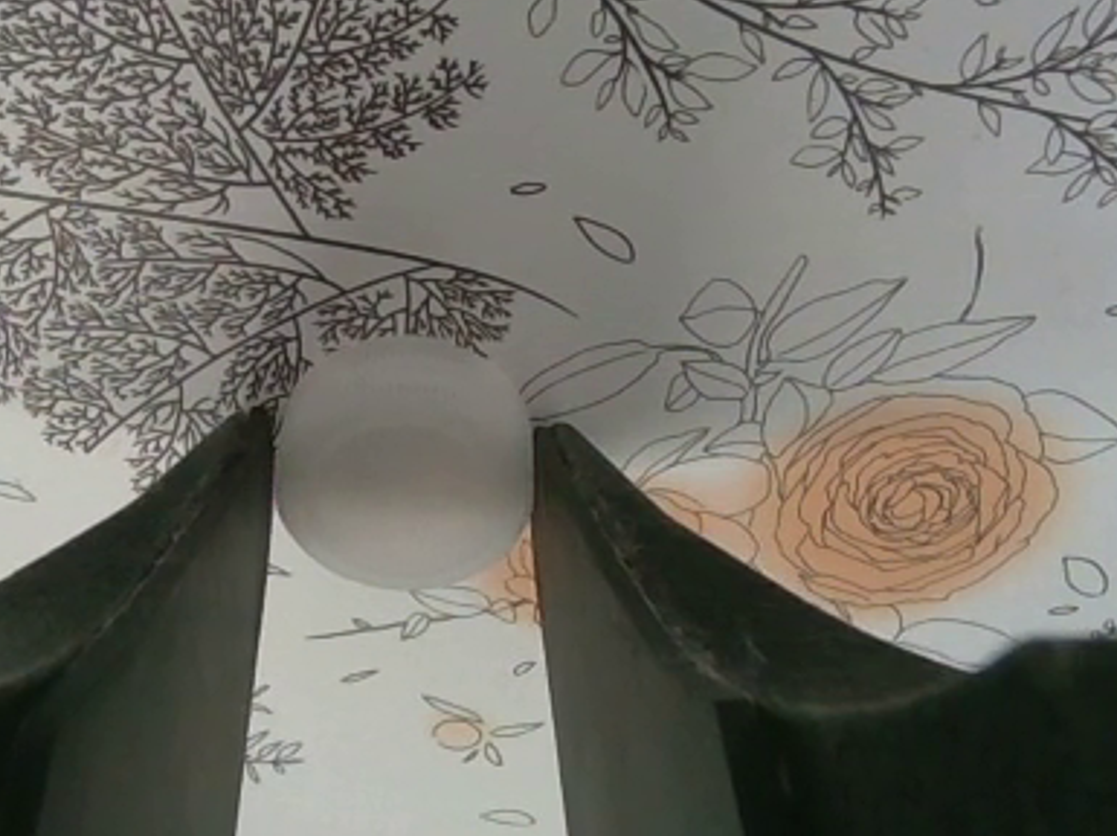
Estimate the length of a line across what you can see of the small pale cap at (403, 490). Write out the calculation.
Real size ≈ 3.3 cm
Edges: (403, 338), (403, 590)
Size in pixels = 590 − 338 = 252 px
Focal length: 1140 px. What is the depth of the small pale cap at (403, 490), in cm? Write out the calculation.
Distance = focal length × real size ÷ size in pixels = 1140 × 3.3 ÷ 252 = 14.9 cm
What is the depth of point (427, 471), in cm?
13.8
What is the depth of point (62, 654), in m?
0.07
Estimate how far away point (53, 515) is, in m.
0.16
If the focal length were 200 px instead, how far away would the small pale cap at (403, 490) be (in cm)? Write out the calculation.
Distance = focal length × real size ÷ size in pixels = 200 × 3.3 ÷ 252 = 2.6 cm
